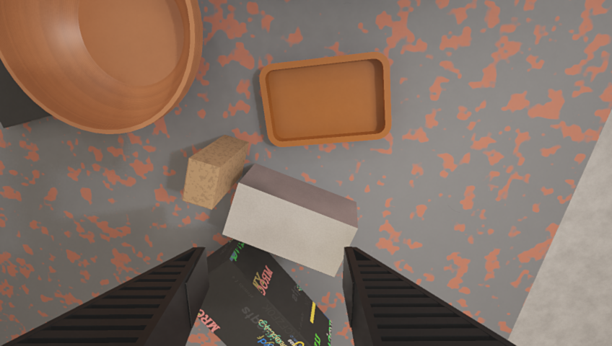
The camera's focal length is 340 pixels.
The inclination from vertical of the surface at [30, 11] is 30°.
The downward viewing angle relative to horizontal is 70°.
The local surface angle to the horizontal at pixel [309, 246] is 0°.
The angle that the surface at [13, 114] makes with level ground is 0°.
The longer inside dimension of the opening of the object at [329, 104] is 6 centimetres.
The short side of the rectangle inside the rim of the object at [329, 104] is 4 centimetres.
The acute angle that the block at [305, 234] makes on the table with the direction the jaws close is 20°.
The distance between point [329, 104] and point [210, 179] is 8 centimetres.
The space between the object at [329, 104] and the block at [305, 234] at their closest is 2 centimetres.
